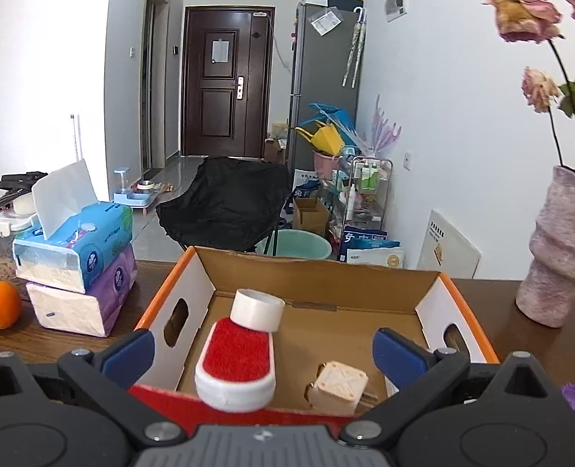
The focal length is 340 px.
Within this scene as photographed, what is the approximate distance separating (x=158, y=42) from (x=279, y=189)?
3.012m

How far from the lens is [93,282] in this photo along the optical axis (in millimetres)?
322

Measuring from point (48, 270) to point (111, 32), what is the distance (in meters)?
2.596

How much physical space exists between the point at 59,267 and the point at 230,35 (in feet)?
14.864

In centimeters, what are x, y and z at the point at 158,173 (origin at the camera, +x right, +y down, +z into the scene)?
(-141.4, -67.6, 357.5)

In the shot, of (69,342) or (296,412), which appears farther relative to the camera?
(69,342)

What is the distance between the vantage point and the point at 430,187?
147.1 centimetres

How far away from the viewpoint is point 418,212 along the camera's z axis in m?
1.576

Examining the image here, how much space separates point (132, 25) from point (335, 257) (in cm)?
260.8

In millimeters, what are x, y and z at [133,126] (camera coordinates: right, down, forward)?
(-1420, -1019, 2868)

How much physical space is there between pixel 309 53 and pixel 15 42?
2.511m

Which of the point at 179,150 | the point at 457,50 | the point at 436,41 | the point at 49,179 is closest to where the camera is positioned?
the point at 49,179

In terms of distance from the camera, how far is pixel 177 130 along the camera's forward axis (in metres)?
4.316

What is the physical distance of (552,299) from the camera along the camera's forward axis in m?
0.414

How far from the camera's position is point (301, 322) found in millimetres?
412

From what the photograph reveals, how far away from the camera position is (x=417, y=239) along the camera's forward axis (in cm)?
157.6

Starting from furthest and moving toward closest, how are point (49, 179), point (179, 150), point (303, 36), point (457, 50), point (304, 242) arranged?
point (179, 150) > point (303, 36) > point (304, 242) > point (457, 50) > point (49, 179)

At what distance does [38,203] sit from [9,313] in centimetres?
15.8

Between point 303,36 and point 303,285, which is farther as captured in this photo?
point 303,36

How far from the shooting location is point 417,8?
1.473 metres

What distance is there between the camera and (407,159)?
5.680 ft

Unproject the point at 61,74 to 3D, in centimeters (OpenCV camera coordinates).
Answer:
(-170.7, -125.6, 201.0)

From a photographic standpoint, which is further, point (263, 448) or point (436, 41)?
point (436, 41)
